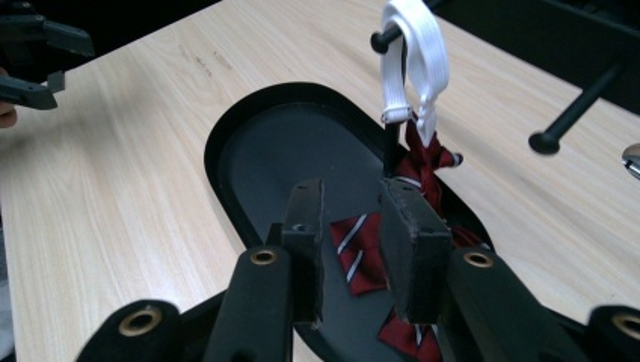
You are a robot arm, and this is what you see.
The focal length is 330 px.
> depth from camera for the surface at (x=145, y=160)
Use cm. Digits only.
35.2
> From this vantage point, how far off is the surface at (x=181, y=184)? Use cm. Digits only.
32.9
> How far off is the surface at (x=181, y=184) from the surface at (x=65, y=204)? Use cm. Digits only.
12.4
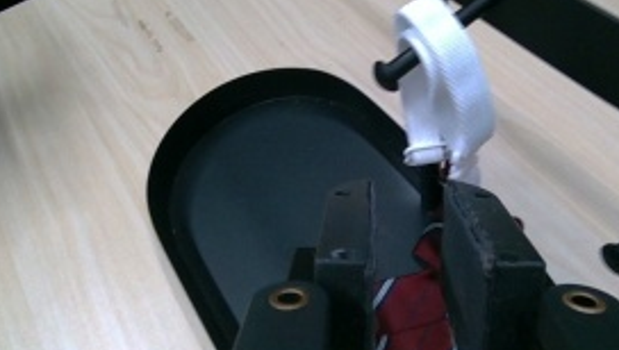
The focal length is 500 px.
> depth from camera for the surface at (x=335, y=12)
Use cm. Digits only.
41.4
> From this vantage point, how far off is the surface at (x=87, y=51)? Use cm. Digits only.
44.3
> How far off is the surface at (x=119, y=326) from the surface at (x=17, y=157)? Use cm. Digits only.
17.2
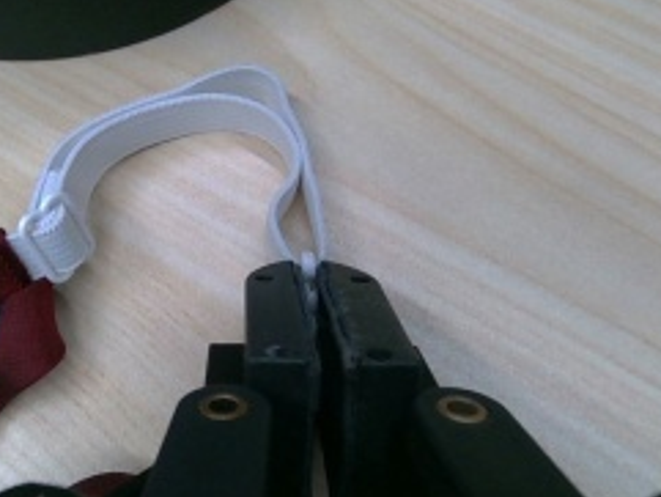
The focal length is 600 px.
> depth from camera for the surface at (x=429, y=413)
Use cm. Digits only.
6.9
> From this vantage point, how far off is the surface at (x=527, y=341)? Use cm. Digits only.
11.5
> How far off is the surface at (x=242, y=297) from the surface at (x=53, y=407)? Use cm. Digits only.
4.1
